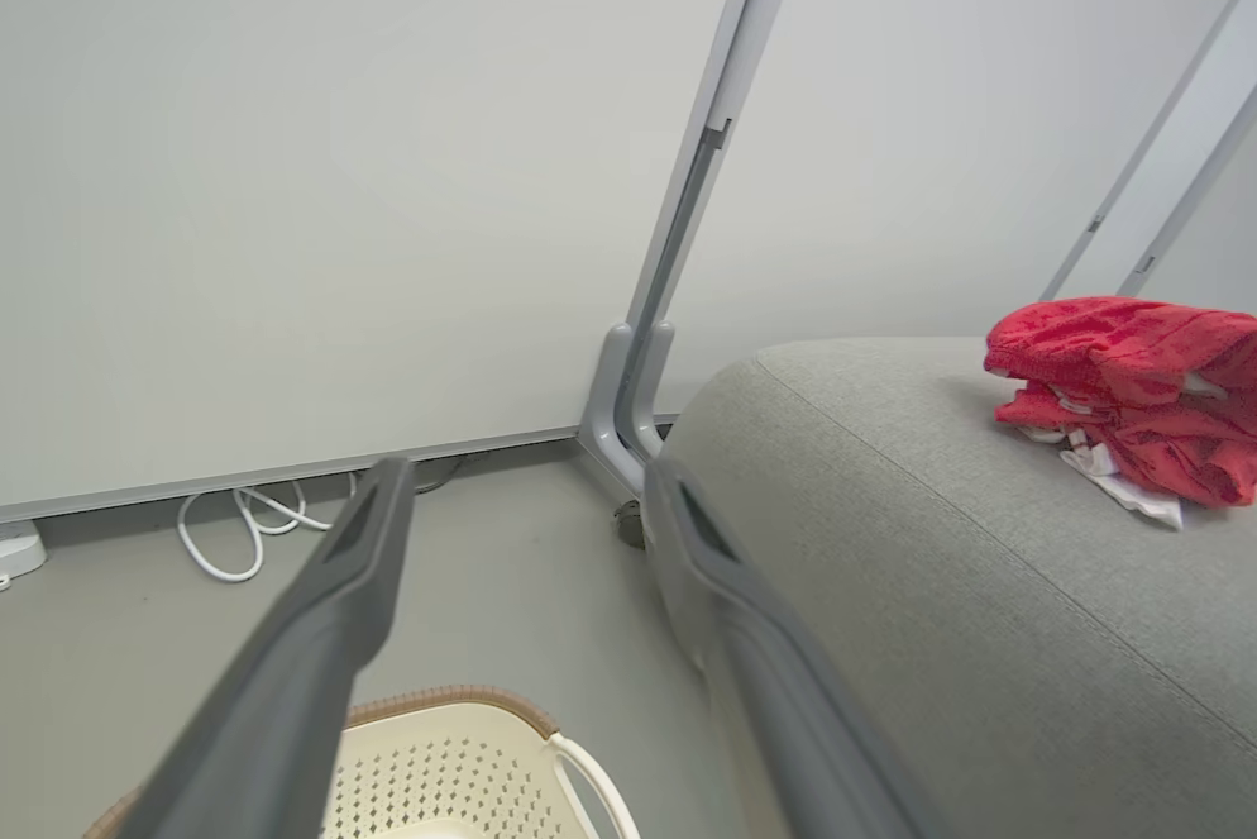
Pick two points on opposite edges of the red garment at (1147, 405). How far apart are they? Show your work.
Physical size ≈ 12.3 cm
Opposite edges: (1137, 482), (1161, 304)
Apparent size = √((1161 - 1137)² + (482 - 304)²) = 180 px
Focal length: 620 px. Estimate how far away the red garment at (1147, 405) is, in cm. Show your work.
Distance from the camera = focal length · physical size / apparent size = 620 · 12.3 / 180 = 42.4 cm
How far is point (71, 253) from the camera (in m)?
0.48
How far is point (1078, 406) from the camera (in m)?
0.43
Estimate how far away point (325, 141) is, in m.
0.52
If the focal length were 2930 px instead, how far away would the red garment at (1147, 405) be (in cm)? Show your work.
Distance from the camera = focal length · physical size / apparent size = 2930 · 12.3 / 180 = 200.2 cm
